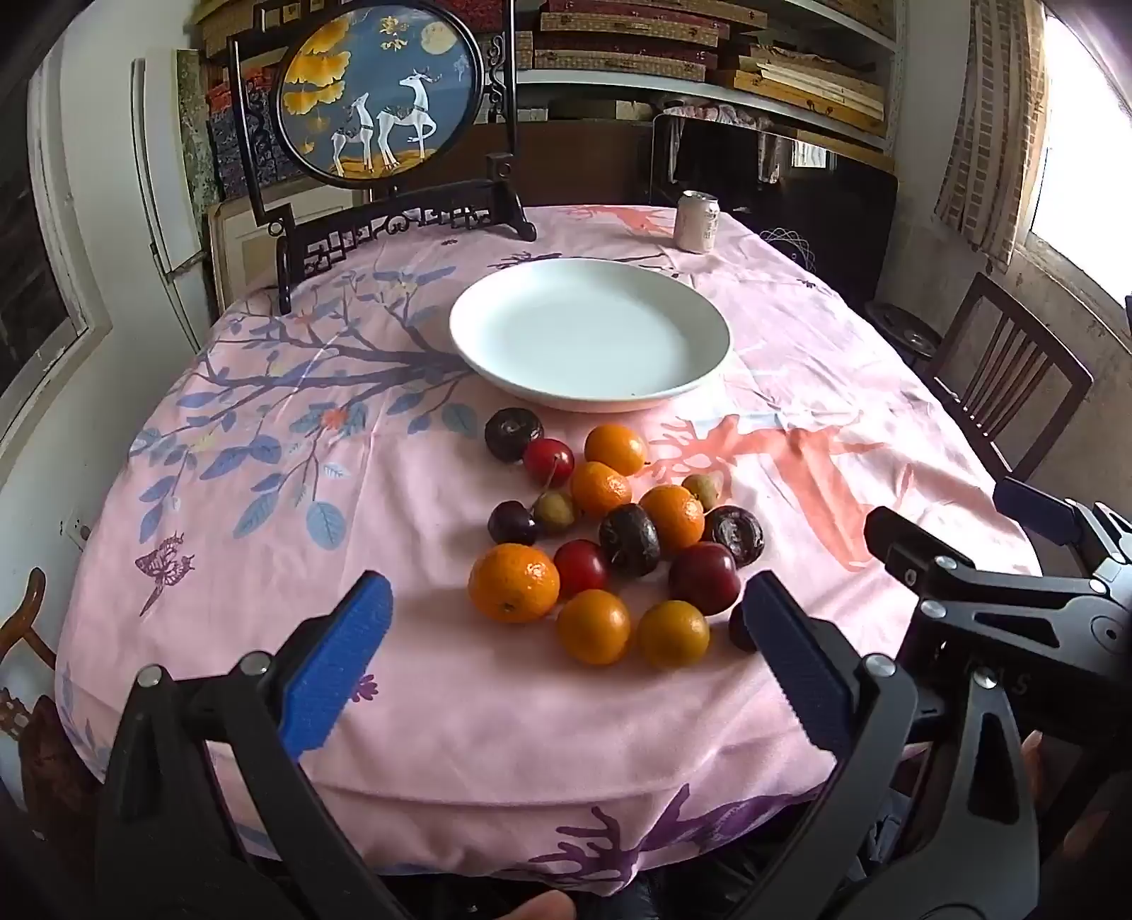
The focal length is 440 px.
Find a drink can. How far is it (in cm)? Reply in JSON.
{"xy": [697, 212], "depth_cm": 54.7}
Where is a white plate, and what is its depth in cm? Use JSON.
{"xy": [564, 333], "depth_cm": 40.1}
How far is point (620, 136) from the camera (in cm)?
104.3
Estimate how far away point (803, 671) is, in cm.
7.4
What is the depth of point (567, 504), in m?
0.250
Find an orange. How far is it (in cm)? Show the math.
Pixel: (513, 582)
Endpoints: (468, 583), (559, 583)
Span in the image = 559 − 468 = 91 px
True span ≈ 4.4 cm
Distance from the camera = focal length × true span ÷ span in the image = 440 × 4.4 ÷ 91 = 21.3 cm
